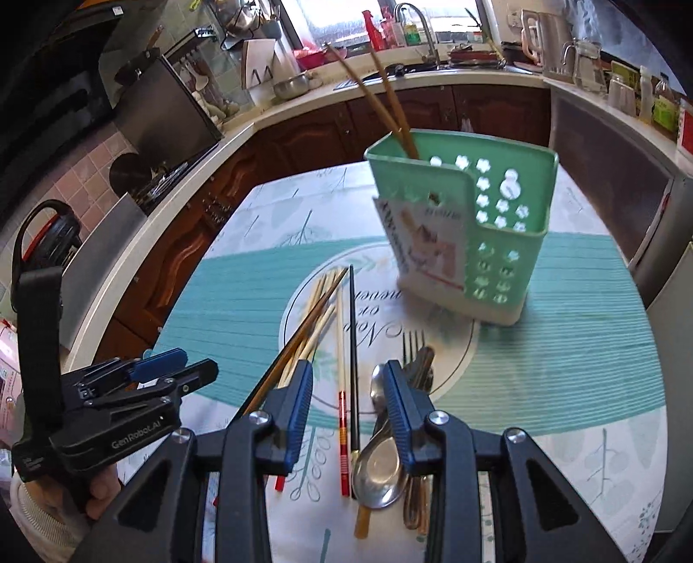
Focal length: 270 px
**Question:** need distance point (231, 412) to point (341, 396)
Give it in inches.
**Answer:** 4.6

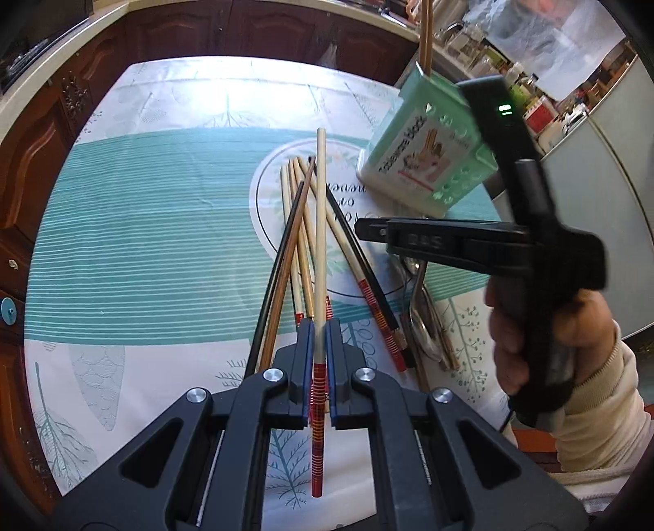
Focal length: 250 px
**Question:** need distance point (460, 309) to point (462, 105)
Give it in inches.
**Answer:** 8.3

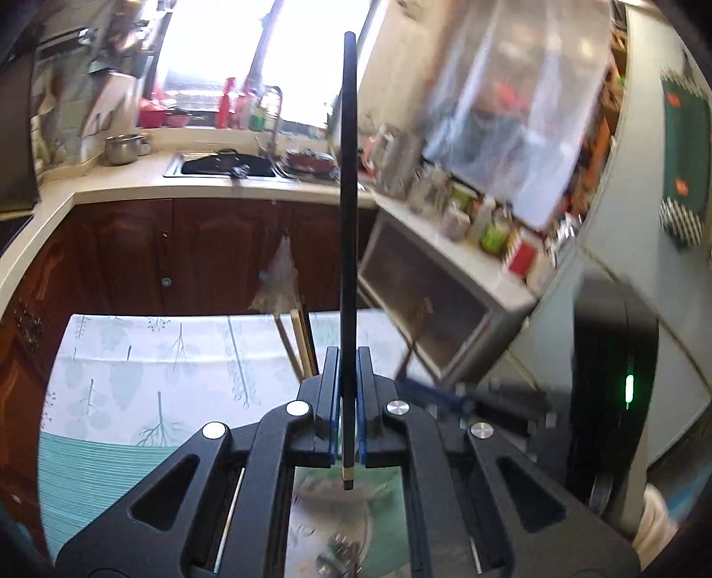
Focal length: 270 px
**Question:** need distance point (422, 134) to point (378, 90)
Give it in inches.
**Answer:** 14.5

